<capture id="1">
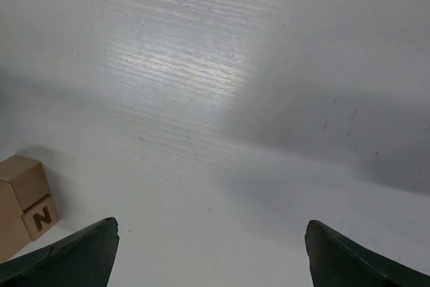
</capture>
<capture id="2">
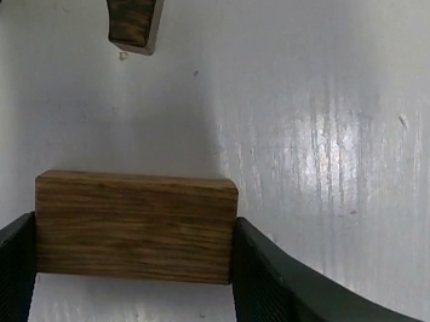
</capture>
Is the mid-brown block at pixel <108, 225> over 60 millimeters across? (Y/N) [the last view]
N
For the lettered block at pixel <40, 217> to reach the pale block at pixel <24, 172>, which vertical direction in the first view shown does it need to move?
up
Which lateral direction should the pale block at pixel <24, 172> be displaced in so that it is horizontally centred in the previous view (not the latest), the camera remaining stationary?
right
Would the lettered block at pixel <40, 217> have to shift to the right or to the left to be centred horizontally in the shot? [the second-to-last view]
right
